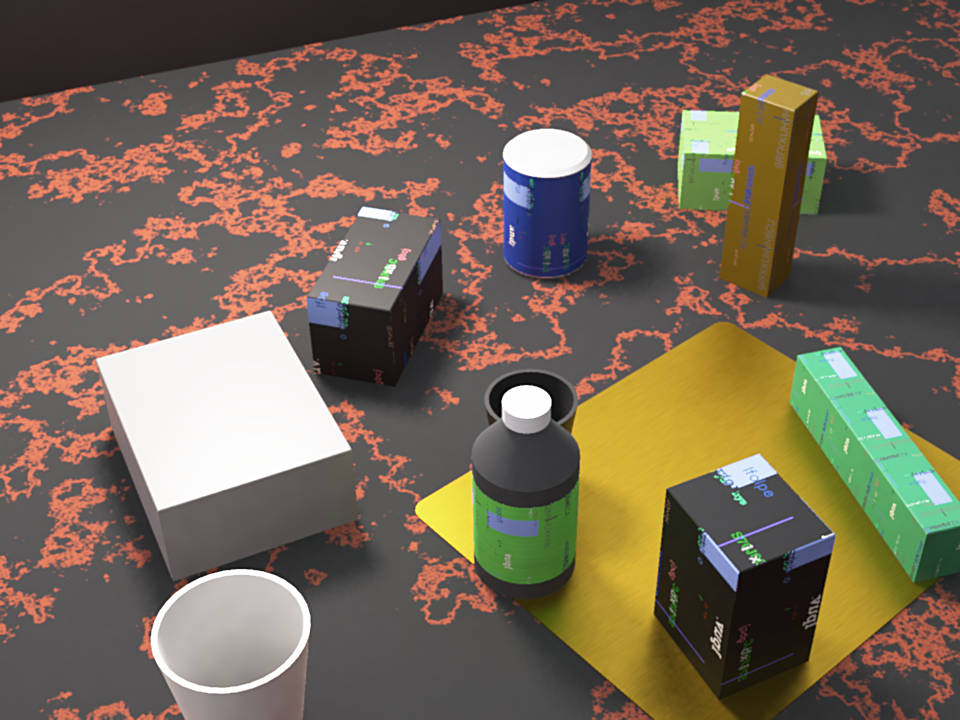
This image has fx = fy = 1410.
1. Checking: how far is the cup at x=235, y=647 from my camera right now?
Around 86.2 cm
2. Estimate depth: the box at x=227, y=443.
Around 96.4 cm
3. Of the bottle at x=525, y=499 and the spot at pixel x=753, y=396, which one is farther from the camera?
The spot at pixel x=753, y=396
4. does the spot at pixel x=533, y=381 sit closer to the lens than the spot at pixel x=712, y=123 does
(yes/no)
Yes
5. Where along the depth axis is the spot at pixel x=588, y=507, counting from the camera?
Around 100.7 cm
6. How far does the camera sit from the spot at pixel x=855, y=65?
Around 152.0 cm
